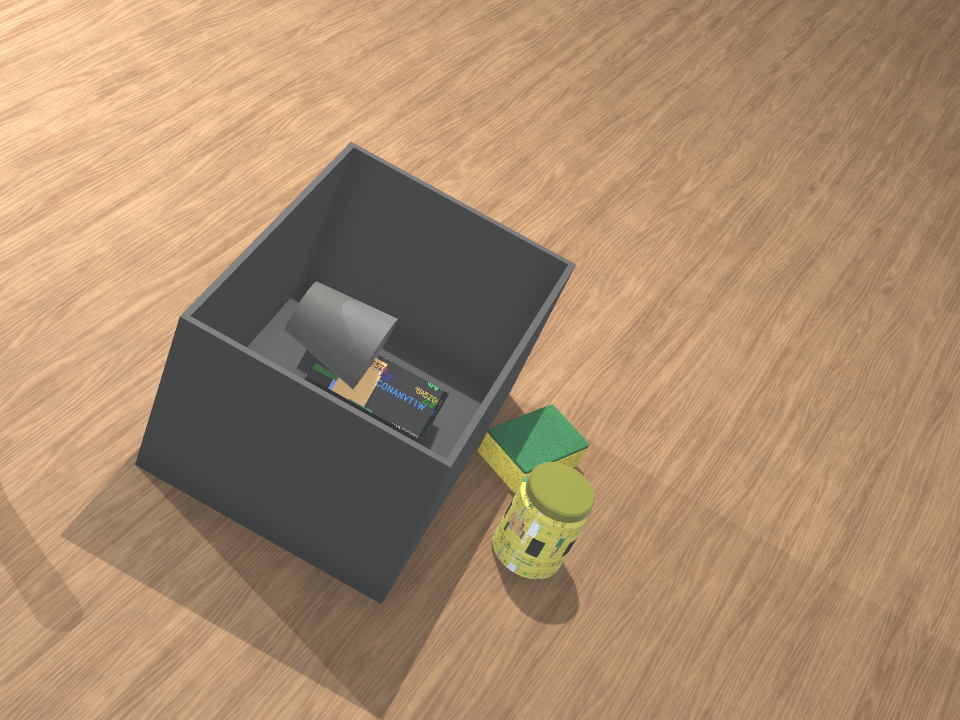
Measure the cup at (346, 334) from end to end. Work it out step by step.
Real size ≈ 10.0 cm
Edges: (299, 303), (376, 354)
Size in the image = √((376 - 299)² + (354 - 303)²) = 92 px
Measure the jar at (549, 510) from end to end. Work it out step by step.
Real size ≈ 13.1 cm
Edges: (515, 572), (573, 468)
Size in the image = √((573 - 515)² + (572 - 468)²) = 119 px
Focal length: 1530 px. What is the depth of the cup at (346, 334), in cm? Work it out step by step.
Distance = focal length × real size / size in the image = 1530 × 10.0 / 92 = 166.3 cm
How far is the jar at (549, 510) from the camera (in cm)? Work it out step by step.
Distance = focal length × real size / size in the image = 1530 × 13.1 / 119 = 168.4 cm
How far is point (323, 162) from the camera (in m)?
2.11
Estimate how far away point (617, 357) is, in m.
2.03
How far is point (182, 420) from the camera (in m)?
1.55
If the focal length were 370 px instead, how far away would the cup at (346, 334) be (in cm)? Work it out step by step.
Distance = focal length × real size / size in the image = 370 × 10.0 / 92 = 40.2 cm
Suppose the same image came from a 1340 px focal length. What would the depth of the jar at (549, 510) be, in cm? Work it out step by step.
Distance = focal length × real size / size in the image = 1340 × 13.1 / 119 = 147.5 cm
